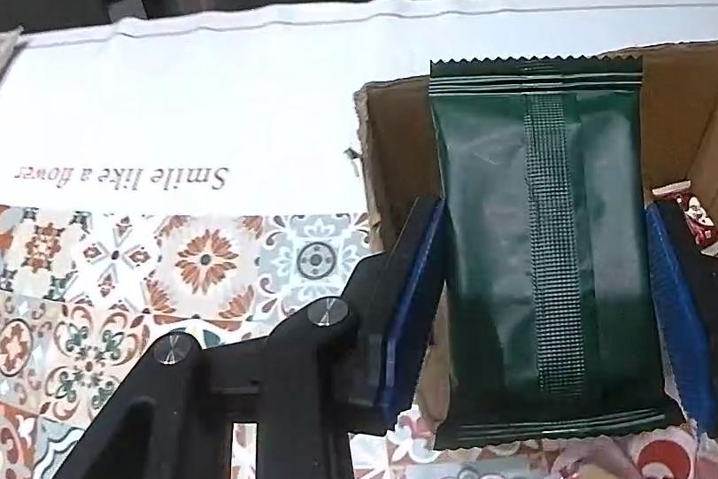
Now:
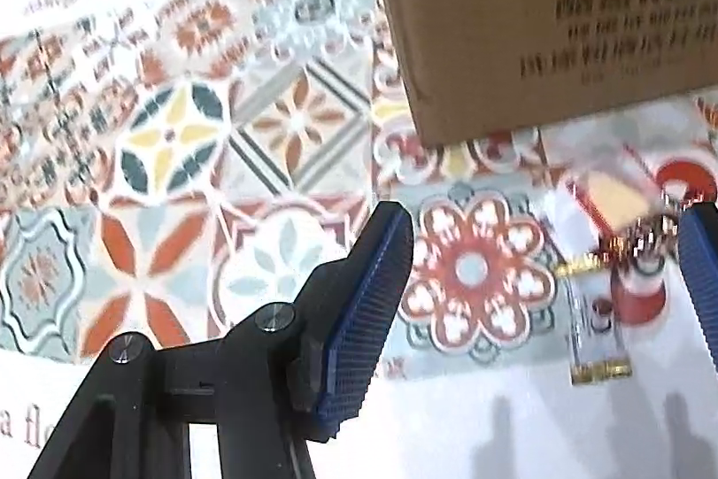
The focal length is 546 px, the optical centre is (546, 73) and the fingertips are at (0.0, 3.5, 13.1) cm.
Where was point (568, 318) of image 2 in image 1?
out of view
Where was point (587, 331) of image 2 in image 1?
out of view
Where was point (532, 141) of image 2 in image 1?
[530, 430]
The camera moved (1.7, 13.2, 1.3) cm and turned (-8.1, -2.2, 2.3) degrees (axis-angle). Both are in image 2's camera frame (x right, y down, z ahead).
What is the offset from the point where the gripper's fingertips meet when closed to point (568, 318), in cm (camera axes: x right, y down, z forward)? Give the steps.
Same point in image 1: out of view, so can't triangulate
Depth by eye ≈ 22.2 cm
Right of the camera ≈ 0.9 cm
Down from the camera ≈ 10.7 cm
From the fingertips = (right, down, depth) - fingertips = (0.9, 10.7, 22.2) - (0.0, 3.5, 13.1) = (0.9, 7.2, 9.1) cm
Between the fingers? no
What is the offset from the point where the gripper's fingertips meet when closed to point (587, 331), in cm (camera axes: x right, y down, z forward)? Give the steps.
Same point in image 1: out of view, so can't triangulate
Depth by eye ≈ 21.1 cm
Right of the camera ≈ 1.7 cm
Down from the camera ≈ 10.8 cm
From the fingertips = (right, down, depth) - fingertips = (1.7, 10.8, 21.1) - (0.0, 3.5, 13.1) = (1.7, 7.3, 8.0) cm
Between the fingers? no
